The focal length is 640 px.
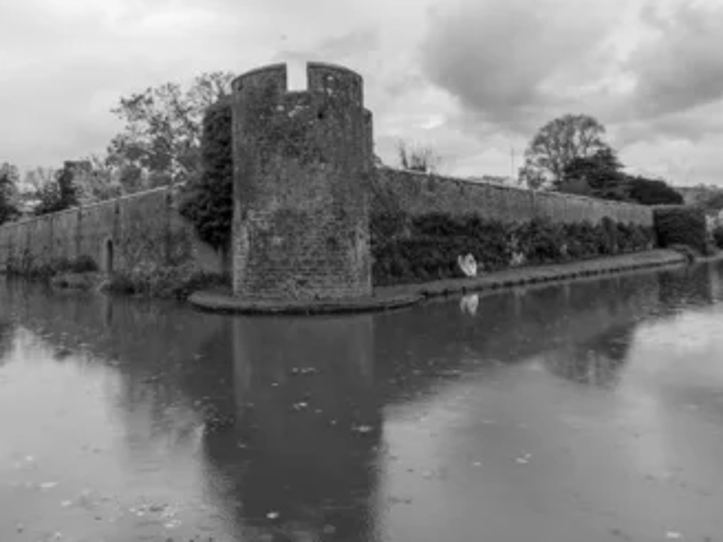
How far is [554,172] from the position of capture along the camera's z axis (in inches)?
2339

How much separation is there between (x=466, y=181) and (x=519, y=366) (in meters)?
15.9

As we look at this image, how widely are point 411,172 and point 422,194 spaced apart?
805 millimetres

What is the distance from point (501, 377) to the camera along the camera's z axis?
22.9 ft

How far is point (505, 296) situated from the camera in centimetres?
1644

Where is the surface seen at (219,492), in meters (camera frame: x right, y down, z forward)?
(-0.87, 1.32, 3.88)

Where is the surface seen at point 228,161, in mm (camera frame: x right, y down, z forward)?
(-3622, -2960, 16743)

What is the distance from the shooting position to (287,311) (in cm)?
1262

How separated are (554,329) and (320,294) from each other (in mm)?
5176

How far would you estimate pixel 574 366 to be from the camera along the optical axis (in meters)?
7.62

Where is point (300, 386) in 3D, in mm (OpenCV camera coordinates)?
(-639, 1163, 6594)

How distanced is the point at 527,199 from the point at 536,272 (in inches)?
203

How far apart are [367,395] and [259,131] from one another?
926cm

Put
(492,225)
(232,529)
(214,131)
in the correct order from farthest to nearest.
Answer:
(492,225) → (214,131) → (232,529)

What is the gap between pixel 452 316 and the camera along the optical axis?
12270 mm

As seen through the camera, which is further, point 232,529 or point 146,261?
point 146,261

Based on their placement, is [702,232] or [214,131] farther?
[702,232]

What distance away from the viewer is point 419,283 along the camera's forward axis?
18.9 meters

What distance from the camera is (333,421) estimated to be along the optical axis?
5.33m

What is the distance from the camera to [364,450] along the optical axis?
4657 mm

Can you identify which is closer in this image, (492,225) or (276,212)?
(276,212)

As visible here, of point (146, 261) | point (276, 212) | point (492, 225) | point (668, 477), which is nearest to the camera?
point (668, 477)

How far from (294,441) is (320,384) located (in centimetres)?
186
